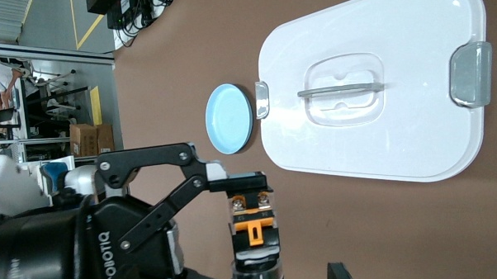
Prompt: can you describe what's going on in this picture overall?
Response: a black robot gripper reaches in from the lower left over a brown tabletop. a round light blue dish sits next to a big white plastic container with a handle on top and clips on its ends. off to the left there's a cluttered floor area with some cardboard boxes.

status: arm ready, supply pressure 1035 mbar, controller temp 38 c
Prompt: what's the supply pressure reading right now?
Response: 1035 mbar

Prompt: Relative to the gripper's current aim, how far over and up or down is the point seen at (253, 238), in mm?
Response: right by 10 millimetres, up by 2 millimetres

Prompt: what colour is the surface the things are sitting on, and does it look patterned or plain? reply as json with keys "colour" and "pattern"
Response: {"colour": "brown", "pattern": "plain"}

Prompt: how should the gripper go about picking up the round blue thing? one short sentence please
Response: pinch it gently by the rim and keep it level as you lift.

